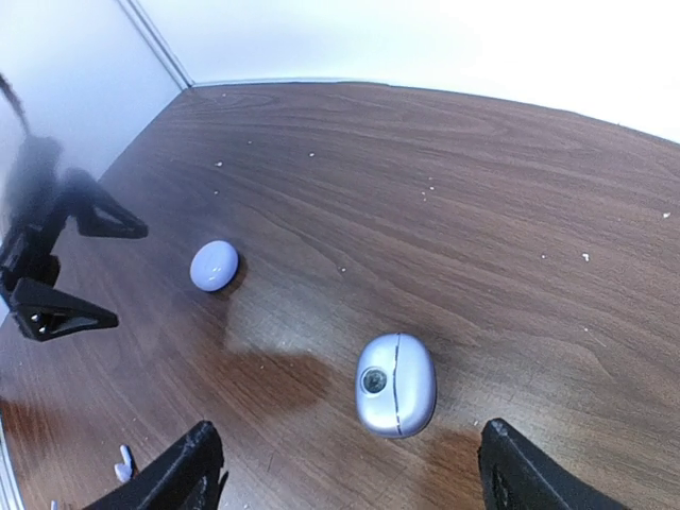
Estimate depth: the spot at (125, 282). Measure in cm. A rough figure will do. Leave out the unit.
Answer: 37
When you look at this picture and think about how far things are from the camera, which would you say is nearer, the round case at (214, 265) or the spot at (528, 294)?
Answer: spot at (528, 294)
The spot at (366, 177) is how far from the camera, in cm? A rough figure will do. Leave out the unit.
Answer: 33
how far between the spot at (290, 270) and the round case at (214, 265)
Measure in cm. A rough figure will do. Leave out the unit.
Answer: 7
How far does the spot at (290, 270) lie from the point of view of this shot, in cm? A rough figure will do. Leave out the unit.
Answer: 30
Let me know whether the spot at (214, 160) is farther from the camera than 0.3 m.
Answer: yes
